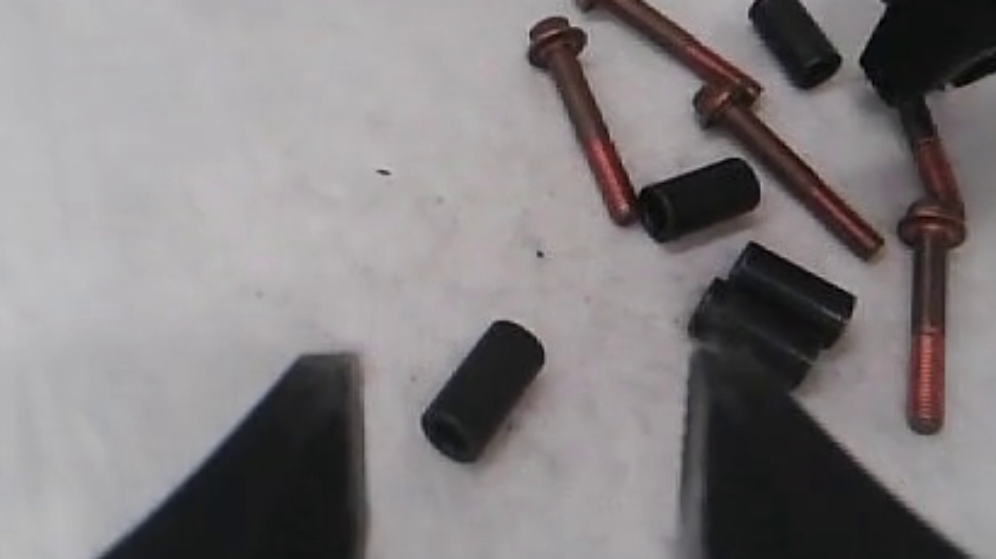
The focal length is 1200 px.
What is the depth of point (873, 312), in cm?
36.3
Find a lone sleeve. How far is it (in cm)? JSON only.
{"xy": [482, 390], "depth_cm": 30.1}
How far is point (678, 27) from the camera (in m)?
0.409
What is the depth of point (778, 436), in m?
0.097
